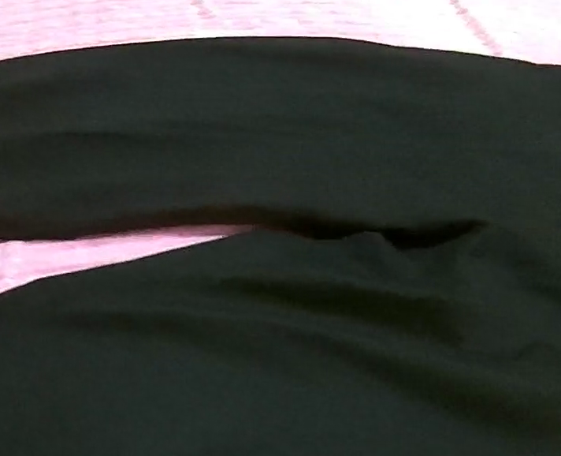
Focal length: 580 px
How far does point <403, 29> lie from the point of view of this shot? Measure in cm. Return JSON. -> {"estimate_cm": 60.0}
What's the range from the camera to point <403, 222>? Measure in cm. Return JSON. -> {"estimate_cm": 44.1}
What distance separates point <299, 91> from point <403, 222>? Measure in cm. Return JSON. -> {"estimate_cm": 15.5}
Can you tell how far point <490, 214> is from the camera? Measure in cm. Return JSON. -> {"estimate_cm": 46.9}
